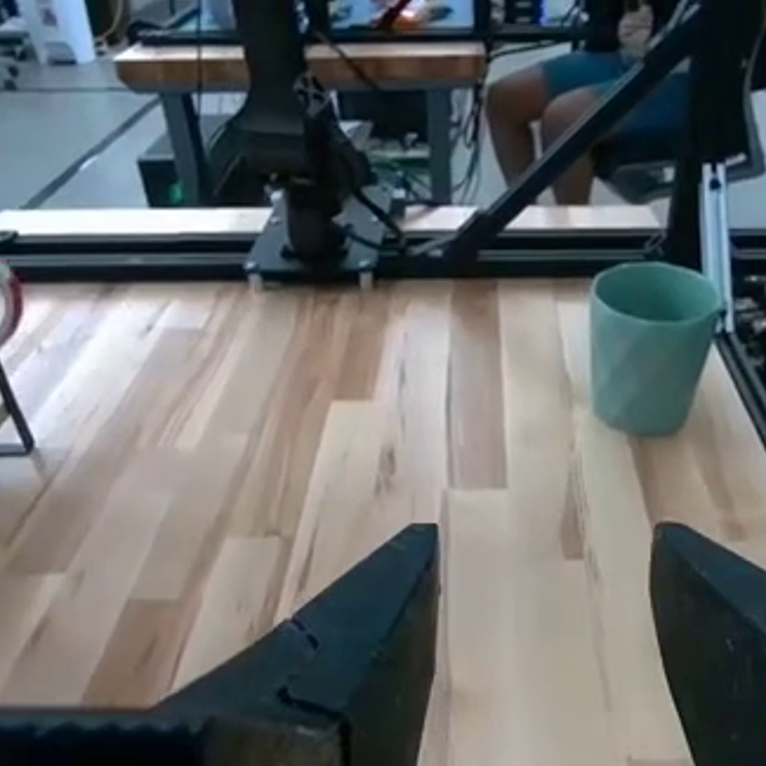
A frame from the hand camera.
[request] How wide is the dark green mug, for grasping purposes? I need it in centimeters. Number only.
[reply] 8.0
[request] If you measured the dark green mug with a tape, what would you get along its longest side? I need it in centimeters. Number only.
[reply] 12.3
